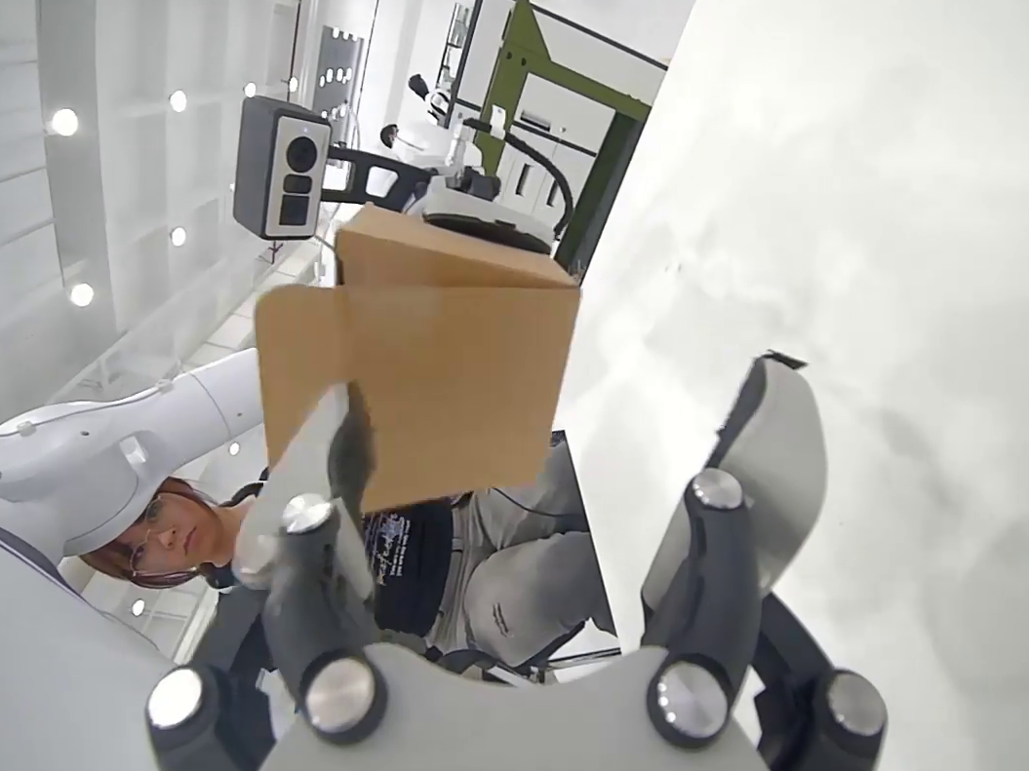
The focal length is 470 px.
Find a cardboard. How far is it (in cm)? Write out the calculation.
Location: (455, 331)
Opposite edges: (255, 326), (554, 411)
Size in the image = √((554 − 255)² + (411 − 326)²) = 311 px
Real size ≈ 10.5 cm
Depth = focal length × real size / size in the image = 470 × 10.5 / 311 = 15.9 cm
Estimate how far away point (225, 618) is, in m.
0.078
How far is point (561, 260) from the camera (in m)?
1.257
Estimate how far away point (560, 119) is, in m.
1.596
